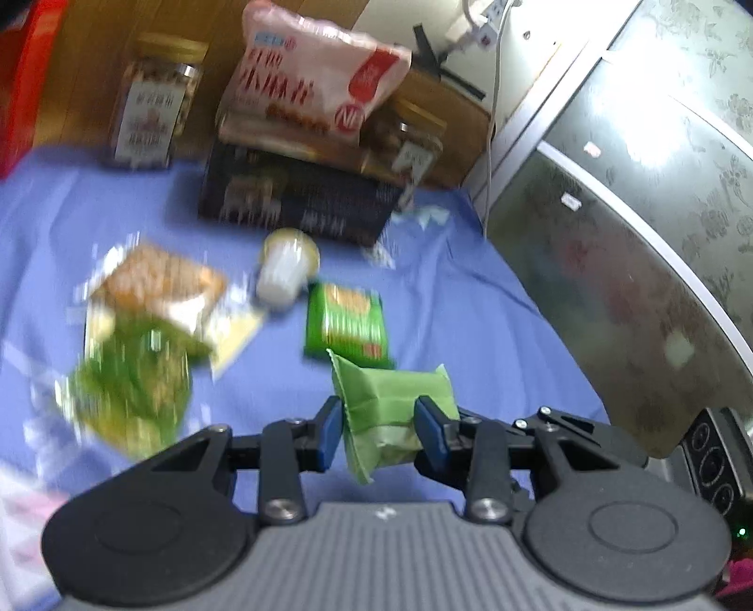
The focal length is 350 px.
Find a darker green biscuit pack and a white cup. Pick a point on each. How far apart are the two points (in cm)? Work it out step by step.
Darker green biscuit pack: pixel (345, 325), depth ≈ 25.8 cm
White cup: pixel (284, 270), depth ≈ 25.1 cm
Gap in the image plane ≈ 6.1 cm
Depth gap = 25.8 - 25.1 = 0.7 cm
Straight-line distance = √(gap in the image plane² + depth gap²) = √(6.1² + 0.7²) = 6.1 cm
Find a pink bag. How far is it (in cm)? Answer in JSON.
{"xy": [311, 90], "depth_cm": 35.5}
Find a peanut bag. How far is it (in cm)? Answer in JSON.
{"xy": [162, 282], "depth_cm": 20.5}
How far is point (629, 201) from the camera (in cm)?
49.3
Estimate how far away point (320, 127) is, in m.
0.391
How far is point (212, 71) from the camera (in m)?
0.325
